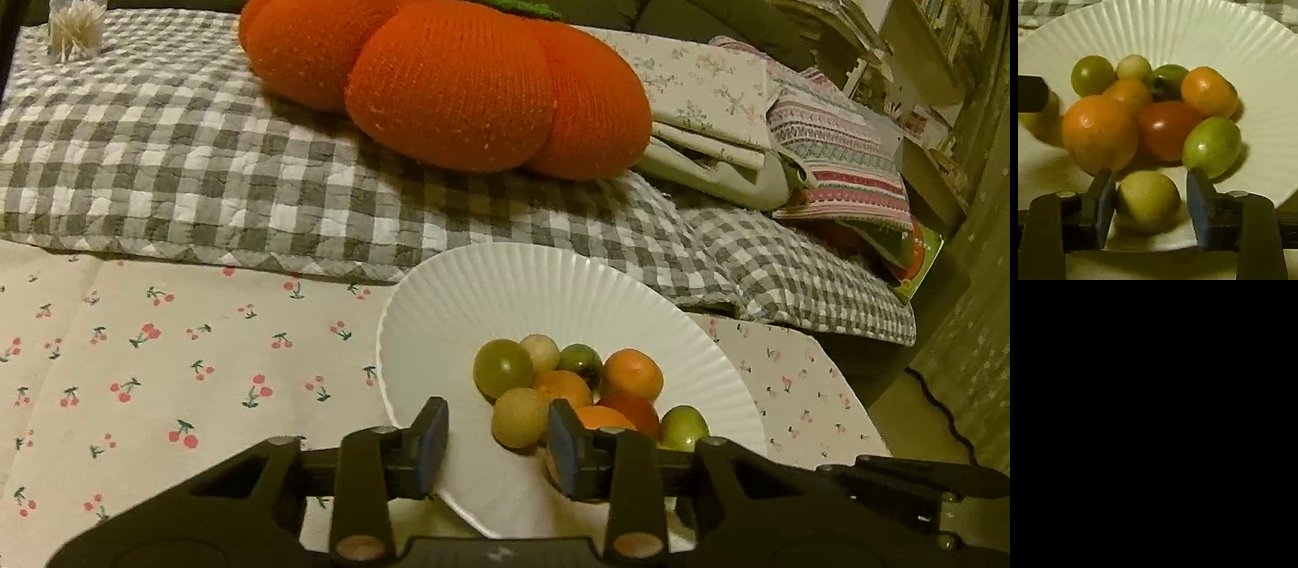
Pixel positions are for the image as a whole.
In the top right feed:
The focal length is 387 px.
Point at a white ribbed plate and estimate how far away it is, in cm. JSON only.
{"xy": [1280, 58], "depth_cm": 24.3}
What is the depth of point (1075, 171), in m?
0.208
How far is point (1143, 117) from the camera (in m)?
0.213
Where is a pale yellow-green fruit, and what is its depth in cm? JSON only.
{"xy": [1146, 201], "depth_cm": 13.1}
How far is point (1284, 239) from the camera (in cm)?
8.5
